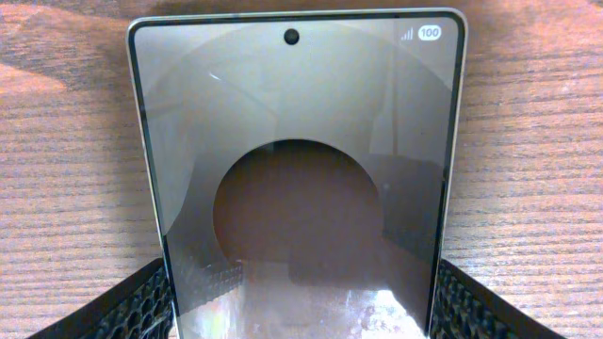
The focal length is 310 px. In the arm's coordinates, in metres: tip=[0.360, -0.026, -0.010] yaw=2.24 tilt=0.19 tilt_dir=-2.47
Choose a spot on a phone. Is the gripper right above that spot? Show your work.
Phone: pixel (298, 102)
Where the gripper would land: (301, 278)
Offset right in the image ≈ -0.001 m
Offset up in the image ≈ 0.054 m
Image right, in the arm's axes = (cos(yaw), sin(yaw)) = (cos(2.24), sin(2.24)) = (-0.620, 0.784)
Image up, in the arm's axes = (-sin(yaw), cos(yaw)) = (-0.784, -0.620)
Move = offset right × image right + offset up × image up = -0.001 × (-0.620, 0.784) + 0.054 × (-0.784, -0.620) = (-0.042, -0.034) m
Target = tip + move = (0.360, -0.026) + (-0.042, -0.034) = (0.318, -0.060) m
Length of the move = √((-0.042)² + (-0.034)²) = 0.054 m
Lined up (within 0.02 m)? 0.054 ≥ 0.02, so no
